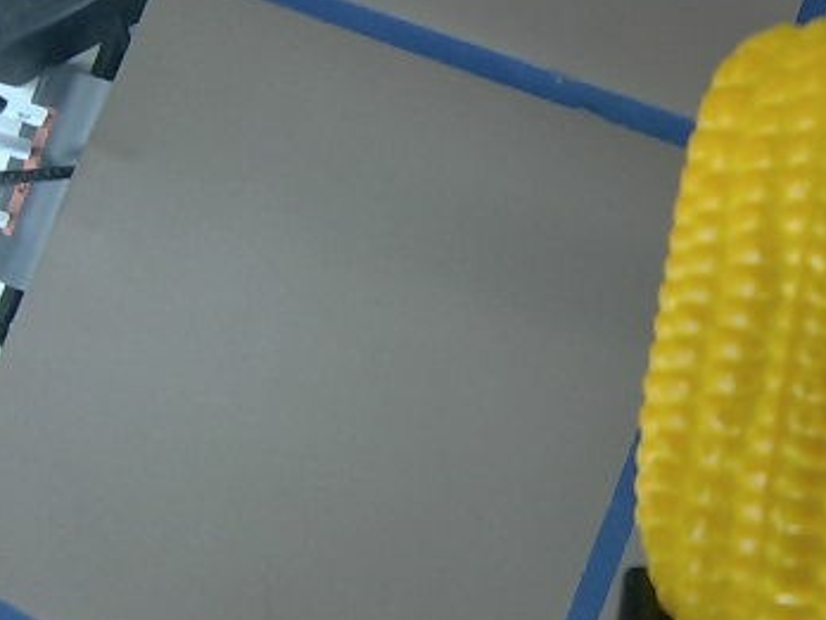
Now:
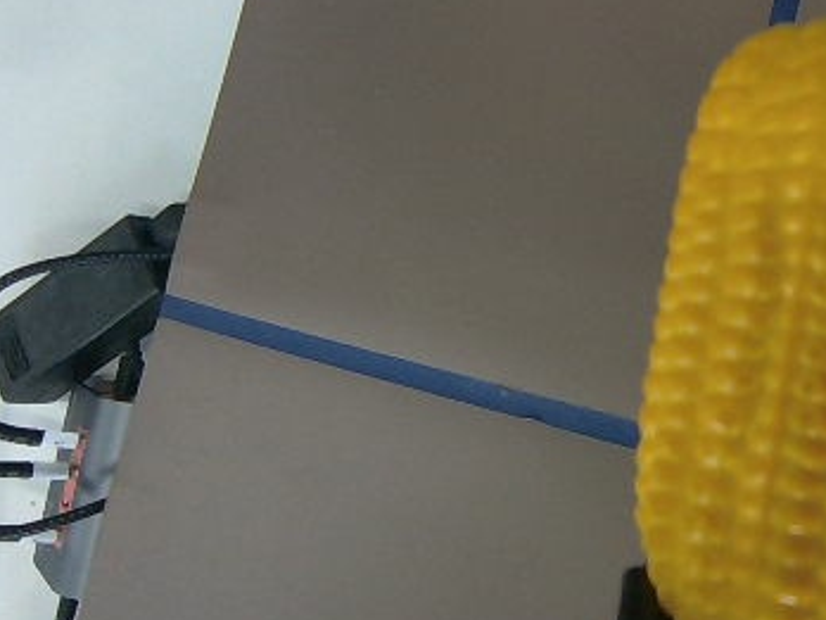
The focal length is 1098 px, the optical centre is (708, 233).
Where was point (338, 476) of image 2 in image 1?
[354, 157]
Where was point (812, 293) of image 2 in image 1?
moved
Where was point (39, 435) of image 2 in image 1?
[1, 103]
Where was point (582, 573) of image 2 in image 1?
[625, 284]
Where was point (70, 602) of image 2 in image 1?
[14, 292]
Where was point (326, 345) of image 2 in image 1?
[357, 14]
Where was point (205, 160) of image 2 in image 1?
out of view
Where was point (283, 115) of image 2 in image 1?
out of view
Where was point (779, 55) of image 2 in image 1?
moved
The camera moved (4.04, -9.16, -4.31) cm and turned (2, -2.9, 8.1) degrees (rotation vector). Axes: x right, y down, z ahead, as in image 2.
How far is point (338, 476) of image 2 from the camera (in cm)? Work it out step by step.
Match in image 1: (354, 157)
Lens distortion: small
Without the rotation = (354, 157) rotated by (-2, 2.9, -8.1) degrees = (410, 242)
Shift in y = 242 - 476 = -234 px
Pixels from centre = 242 - 233 = 9 px
Depth = (focal length * move down - pixels from centre * move ahead) / shift = (1098 * (-9.16) - 9 * (-4.31)) / (-234) = (-10057.68 - (-38.79)) / (-234) = -10018.89 / (-234) = 42.8 cm
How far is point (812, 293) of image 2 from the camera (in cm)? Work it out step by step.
Match in image 1: it moved, so can't triangulate
Depth by eye ~ 13.5 cm
